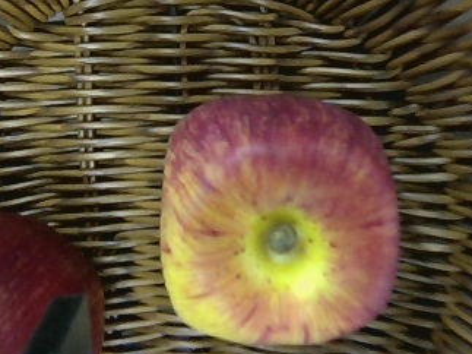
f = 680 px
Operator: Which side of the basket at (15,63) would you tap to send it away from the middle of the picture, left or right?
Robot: right
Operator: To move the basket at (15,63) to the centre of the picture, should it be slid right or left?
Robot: right
